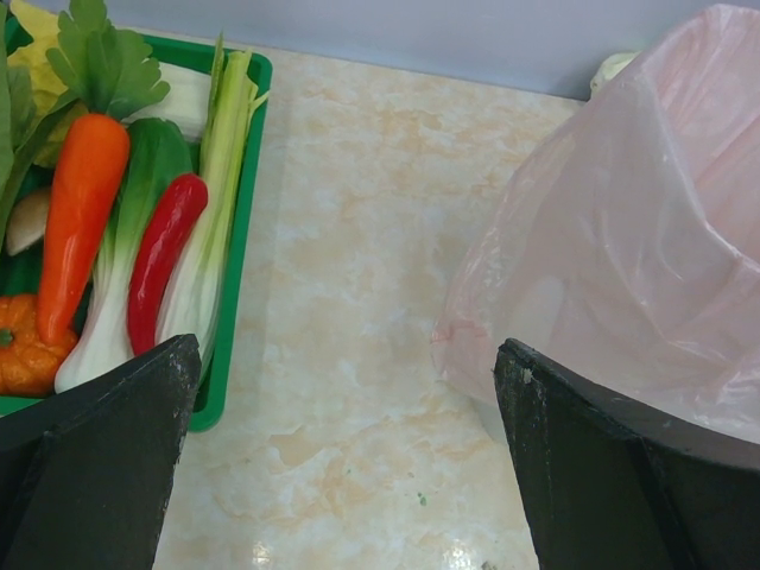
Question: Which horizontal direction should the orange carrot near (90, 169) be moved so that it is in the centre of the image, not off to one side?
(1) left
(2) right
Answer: 2

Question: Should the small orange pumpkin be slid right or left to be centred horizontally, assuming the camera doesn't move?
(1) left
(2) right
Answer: 2

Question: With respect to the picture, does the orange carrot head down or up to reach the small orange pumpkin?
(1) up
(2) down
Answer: 2

